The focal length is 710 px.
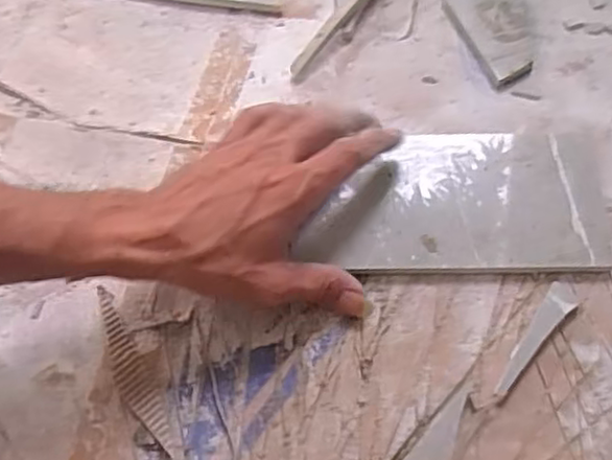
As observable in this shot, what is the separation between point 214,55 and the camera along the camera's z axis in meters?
0.560

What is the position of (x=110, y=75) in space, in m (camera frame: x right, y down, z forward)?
(-0.151, -0.119, 0.553)

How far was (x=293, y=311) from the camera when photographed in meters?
0.447

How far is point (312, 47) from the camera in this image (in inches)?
21.21

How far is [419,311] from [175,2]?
335mm

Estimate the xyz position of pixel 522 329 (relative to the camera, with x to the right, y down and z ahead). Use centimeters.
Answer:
(13.1, 6.0, 42.8)

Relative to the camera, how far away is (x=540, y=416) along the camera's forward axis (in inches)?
15.94

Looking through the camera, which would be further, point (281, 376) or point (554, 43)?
point (554, 43)

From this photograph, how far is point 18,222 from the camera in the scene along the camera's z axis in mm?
365

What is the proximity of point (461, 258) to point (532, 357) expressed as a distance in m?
0.074

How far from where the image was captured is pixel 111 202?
15.51 inches

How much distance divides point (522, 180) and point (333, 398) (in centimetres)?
18.9

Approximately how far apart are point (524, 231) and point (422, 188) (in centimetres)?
7.1

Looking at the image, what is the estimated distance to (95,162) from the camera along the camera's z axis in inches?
20.02

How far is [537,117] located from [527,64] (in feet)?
0.155

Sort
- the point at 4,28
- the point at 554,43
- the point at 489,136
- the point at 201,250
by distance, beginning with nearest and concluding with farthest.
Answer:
the point at 201,250, the point at 489,136, the point at 554,43, the point at 4,28

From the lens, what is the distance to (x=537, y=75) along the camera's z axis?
521 mm

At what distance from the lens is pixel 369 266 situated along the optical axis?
450 millimetres

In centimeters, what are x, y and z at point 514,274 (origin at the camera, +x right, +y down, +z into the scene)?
(13.0, 2.8, 44.3)

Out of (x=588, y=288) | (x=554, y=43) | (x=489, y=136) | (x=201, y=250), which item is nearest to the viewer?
(x=201, y=250)

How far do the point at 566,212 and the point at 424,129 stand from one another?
4.44 inches

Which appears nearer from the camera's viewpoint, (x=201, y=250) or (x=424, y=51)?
(x=201, y=250)

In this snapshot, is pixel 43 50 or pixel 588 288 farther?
pixel 43 50
